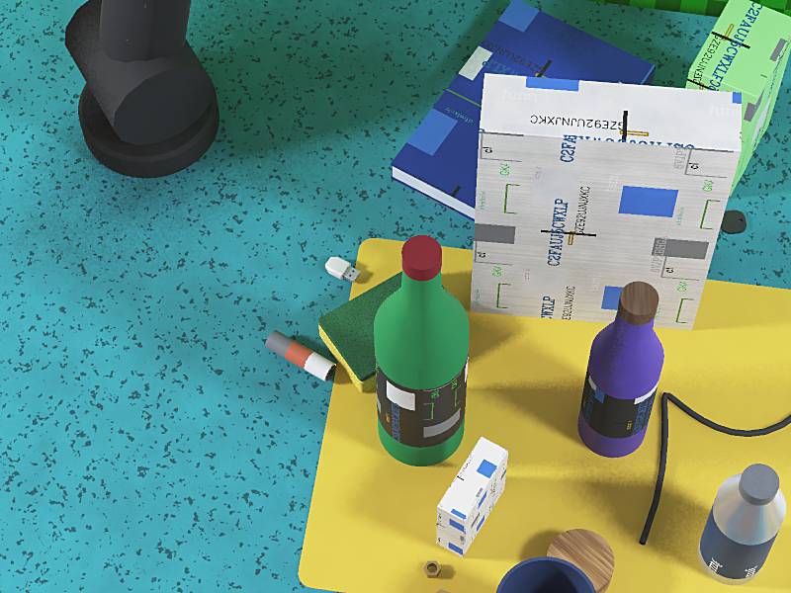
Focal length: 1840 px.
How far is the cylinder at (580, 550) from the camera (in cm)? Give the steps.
True size ≈ 5.5 cm
Edge pixels: (558, 534), (612, 574)
Size in the image = sqrt((612 - 558)^2 + (574 - 534)^2) = 67 px
Distance = focal length * true size / size in the image = 1840 * 5.5 / 67 = 151.0 cm
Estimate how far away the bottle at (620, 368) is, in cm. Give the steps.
True size ≈ 5.8 cm
Edge pixels: (589, 361), (659, 377)
Size in the image = sqrt((659 - 589)^2 + (377 - 361)^2) = 72 px
Distance = focal length * true size / size in the image = 1840 * 5.8 / 72 = 148.2 cm
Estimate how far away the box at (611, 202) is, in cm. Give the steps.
True size ≈ 20.2 cm
Edge pixels: (475, 193), (724, 211)
Size in the image = sqrt((724 - 475)^2 + (211 - 193)^2) = 250 px
Distance = focal length * true size / size in the image = 1840 * 20.2 / 250 = 148.7 cm
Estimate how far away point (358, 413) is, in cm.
162.7
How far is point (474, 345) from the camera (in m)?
1.660
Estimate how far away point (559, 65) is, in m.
1.785
